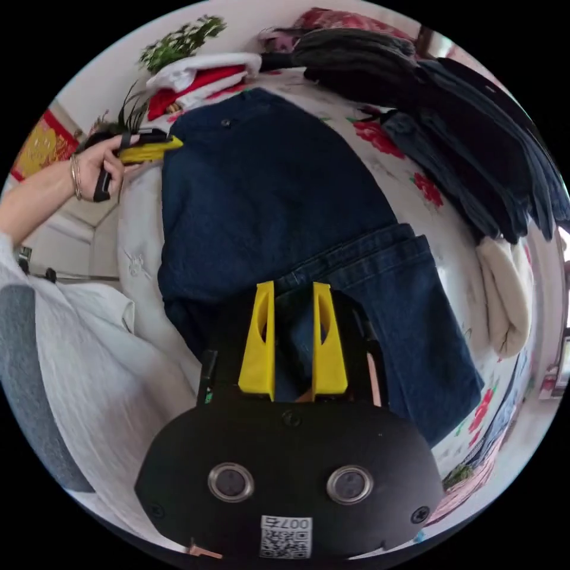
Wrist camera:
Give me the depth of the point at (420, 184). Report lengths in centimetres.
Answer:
The point at (420, 184) sits about 22.5 centimetres away.
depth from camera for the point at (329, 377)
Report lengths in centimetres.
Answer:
Approximately 6.3 centimetres.
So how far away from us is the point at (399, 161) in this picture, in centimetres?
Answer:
23.3 centimetres.
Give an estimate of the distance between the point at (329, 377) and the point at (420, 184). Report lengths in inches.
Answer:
I get 15.1 inches.
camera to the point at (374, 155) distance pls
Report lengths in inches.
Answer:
The depth is 9.0 inches.
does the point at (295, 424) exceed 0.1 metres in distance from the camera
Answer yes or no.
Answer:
No
